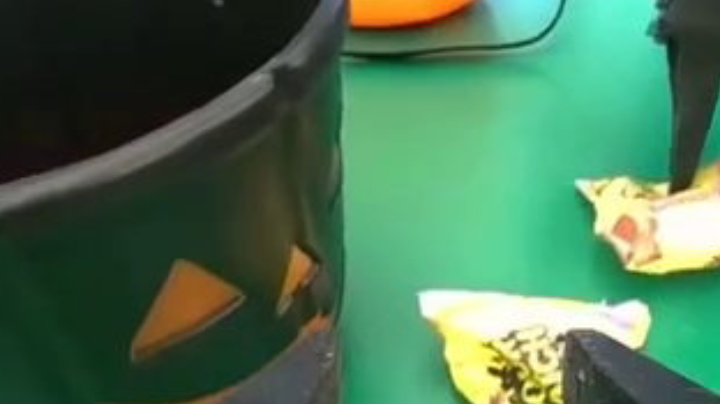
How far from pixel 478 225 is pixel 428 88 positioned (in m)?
0.116

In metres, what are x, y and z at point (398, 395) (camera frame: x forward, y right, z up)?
(0.259, 0.013, -0.068)

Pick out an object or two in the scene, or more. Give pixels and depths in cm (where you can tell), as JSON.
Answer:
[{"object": "yellow packet", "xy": [525, 370], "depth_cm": 24.0}, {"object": "black bowl", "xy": [10, 162]}]

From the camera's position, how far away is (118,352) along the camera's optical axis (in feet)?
0.561

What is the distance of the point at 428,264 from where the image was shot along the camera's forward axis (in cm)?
30.9

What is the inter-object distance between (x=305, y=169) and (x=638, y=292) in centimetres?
16.1

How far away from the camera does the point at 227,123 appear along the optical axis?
5.98 inches

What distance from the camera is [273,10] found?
0.253m

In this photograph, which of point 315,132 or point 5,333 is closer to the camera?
point 5,333

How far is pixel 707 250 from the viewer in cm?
27.5

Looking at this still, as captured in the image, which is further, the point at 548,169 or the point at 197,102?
the point at 548,169

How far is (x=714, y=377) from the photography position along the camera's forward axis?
253 mm

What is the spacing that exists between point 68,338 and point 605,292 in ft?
0.668

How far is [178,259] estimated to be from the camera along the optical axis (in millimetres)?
164

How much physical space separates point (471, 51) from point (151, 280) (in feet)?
1.050

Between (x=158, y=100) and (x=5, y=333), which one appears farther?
(x=158, y=100)

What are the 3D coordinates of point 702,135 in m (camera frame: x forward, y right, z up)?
(0.298, 0.136, 0.026)

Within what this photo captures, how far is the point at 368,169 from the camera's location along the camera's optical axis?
363 mm
